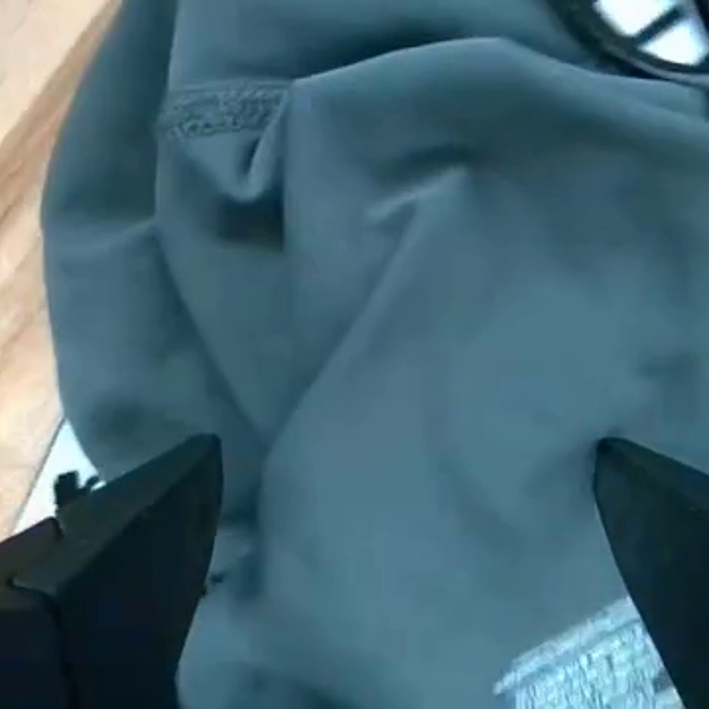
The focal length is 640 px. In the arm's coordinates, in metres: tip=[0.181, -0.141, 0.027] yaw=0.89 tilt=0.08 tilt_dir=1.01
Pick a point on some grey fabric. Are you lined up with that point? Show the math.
Grey fabric: pixel (461, 337)
Going straight down, the gripper lands at: (402, 459)
Gap right in the image: about 0.010 m
Gap up in the image: about 0.021 m
Image right, in the arm's axes = (cos(yaw), sin(yaw)) = (cos(0.89), sin(0.89)) = (0.629, 0.777)
Image up, in the arm's axes = (-sin(yaw), cos(yaw)) = (-0.777, 0.629)
Move = gap right * image right + gap up * image up = 0.010 * (0.629, 0.777) + 0.021 * (-0.777, 0.629) = (-0.010, 0.021) m
Goal = tip + move = (0.181, -0.141) + (-0.010, 0.021) = (0.171, -0.120) m
Length of the move = sqrt((-0.010)^2 + 0.021^2) = 0.023 m
Lined up (within 0.02 m)? 0.023 >= 0.02, so no
